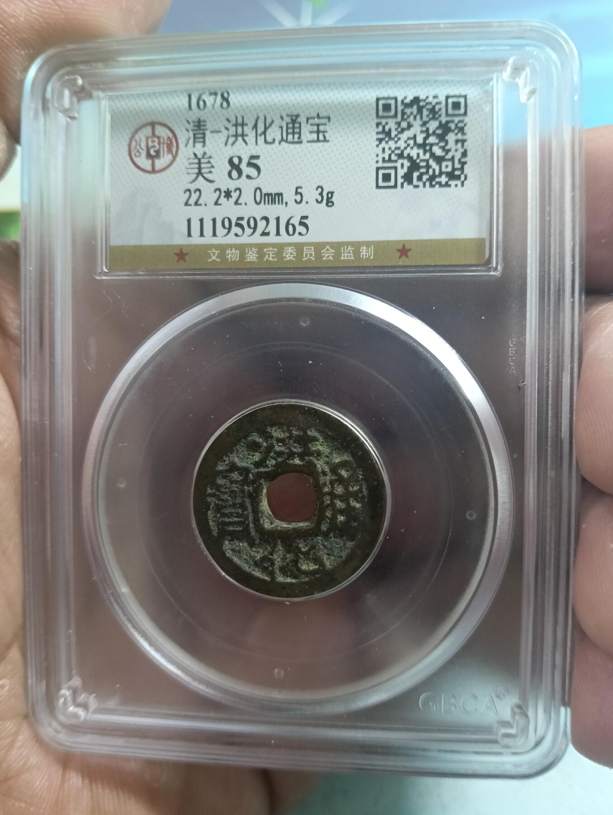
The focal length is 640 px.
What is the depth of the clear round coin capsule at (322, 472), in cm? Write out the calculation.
Edges: (81, 496), (512, 496)
Actual span ≈ 5.0 cm
Span in the image = 512 - 81 = 431 px
Depth = focal length * actual span / span in the image = 640 * 5.0 / 431 = 7.4 cm
